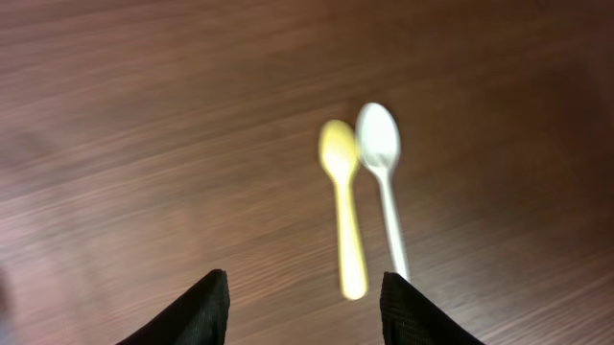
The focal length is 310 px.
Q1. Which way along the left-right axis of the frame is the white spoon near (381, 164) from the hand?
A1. Right

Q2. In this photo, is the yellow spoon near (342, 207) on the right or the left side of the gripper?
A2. Right

